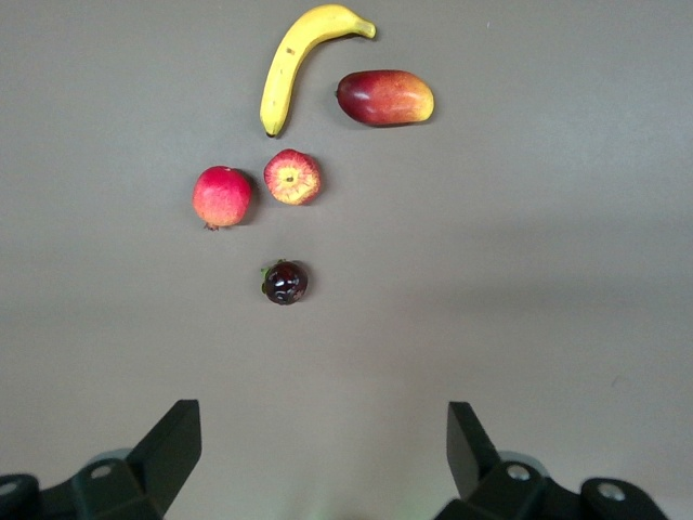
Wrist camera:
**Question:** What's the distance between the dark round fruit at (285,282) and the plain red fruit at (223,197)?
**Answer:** 136 mm.

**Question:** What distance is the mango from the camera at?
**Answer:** 507 mm.

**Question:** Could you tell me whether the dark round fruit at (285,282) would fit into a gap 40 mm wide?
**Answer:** No.

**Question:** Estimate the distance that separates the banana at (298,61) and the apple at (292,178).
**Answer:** 148 mm.

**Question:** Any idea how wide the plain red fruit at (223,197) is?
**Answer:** 72 mm.

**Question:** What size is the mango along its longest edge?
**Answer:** 120 mm.

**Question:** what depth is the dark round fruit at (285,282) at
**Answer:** 568 mm.

